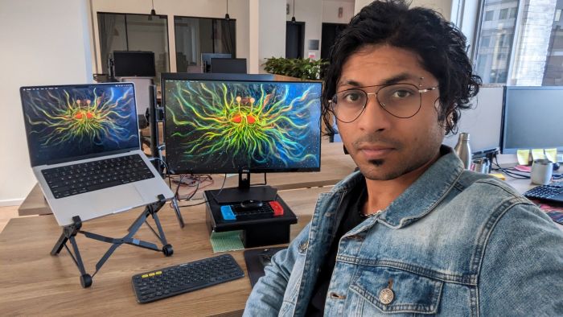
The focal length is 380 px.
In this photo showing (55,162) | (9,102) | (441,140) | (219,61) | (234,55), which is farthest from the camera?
(234,55)

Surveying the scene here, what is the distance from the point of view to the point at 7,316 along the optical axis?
98cm

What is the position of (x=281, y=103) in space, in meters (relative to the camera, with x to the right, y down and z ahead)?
(0.00, -0.21, 1.46)

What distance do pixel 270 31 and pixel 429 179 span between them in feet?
20.9

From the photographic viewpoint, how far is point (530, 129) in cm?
221

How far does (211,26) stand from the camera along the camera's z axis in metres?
8.48

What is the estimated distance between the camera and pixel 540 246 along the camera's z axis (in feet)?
1.96

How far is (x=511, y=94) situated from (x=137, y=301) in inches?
84.9

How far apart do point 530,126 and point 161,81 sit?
6.74 ft

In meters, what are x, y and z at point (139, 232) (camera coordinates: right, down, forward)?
(-0.54, 0.28, 1.46)

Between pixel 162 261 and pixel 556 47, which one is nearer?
pixel 162 261

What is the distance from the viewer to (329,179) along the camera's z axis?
2039 mm

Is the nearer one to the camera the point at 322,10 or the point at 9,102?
the point at 9,102

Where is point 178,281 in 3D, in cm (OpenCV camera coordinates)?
(-31, 37, 114)

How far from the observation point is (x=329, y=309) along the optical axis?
0.85m

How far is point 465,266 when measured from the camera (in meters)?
0.66

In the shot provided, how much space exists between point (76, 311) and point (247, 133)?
0.78 m

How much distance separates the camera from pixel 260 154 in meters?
1.47

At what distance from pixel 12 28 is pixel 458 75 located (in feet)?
12.6

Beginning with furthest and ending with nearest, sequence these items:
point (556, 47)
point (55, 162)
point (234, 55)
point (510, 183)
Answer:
1. point (234, 55)
2. point (556, 47)
3. point (510, 183)
4. point (55, 162)

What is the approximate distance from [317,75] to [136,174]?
351 cm

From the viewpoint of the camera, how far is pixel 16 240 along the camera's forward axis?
1.36m

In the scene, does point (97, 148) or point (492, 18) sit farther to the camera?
point (492, 18)
